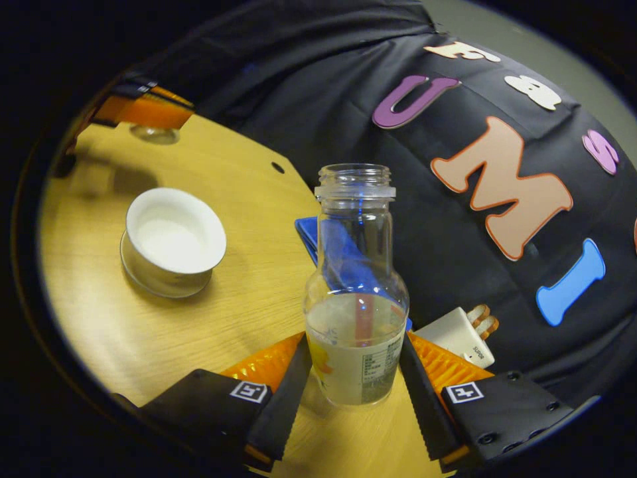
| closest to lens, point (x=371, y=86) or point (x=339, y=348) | point (x=339, y=348) |
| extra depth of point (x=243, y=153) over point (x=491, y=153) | 17.4 centimetres |
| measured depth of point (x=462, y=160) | 45.1 centimetres |
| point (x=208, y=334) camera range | 17.4 centimetres |
